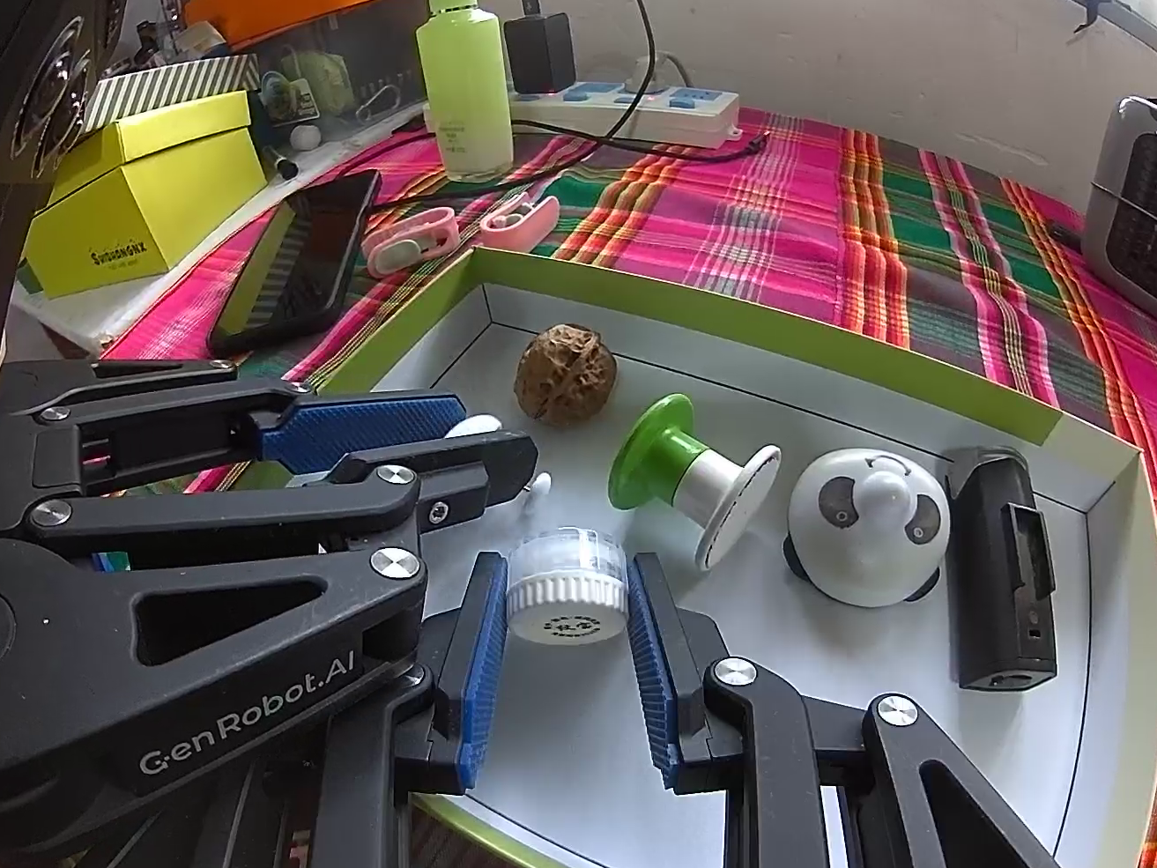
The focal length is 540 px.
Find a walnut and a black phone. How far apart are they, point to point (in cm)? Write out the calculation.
Walnut: pixel (567, 370), depth ≈ 15.1 cm
Black phone: pixel (292, 282), depth ≈ 23.9 cm
Offset across the image ≈ 14.7 cm
Depth offset = 23.9 - 15.1 = 8.8 cm
Total distance = √(offset across the image² + depth offset²) = √(14.7² + 8.8²) = 17.1 cm
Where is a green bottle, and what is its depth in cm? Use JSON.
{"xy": [459, 43], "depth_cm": 24.5}
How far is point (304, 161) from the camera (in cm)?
42.5
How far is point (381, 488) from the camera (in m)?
0.090
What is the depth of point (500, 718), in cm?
11.3
